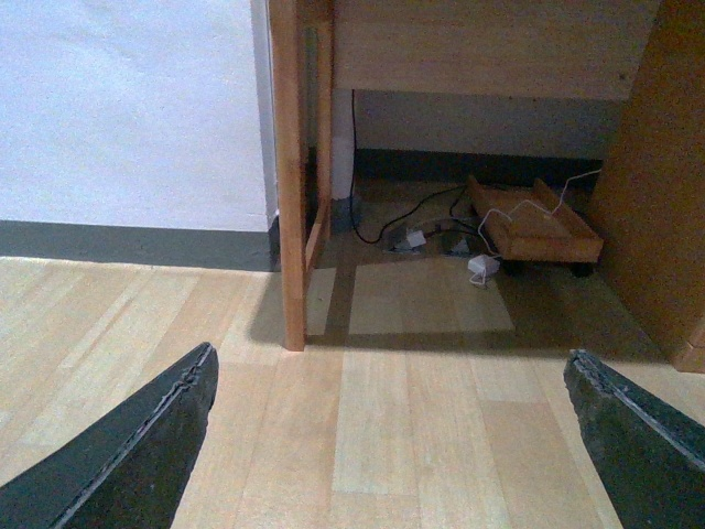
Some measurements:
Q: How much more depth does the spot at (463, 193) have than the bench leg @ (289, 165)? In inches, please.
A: Roughly 36.9 in farther from the camera.
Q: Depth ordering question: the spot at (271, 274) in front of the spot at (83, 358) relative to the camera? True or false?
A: False
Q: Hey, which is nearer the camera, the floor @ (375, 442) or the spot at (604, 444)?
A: Pretty sure it's the spot at (604, 444).
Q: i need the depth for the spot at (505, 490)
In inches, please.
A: 23.9 in, roughly.
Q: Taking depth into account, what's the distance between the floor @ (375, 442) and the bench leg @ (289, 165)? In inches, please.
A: About 17.4 in.
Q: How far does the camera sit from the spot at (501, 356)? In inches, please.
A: The spot at (501, 356) sits about 33.6 in away.
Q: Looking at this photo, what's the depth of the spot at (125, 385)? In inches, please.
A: Approximately 29.8 in.
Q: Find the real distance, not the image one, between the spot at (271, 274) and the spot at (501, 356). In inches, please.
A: Around 22.1 in.
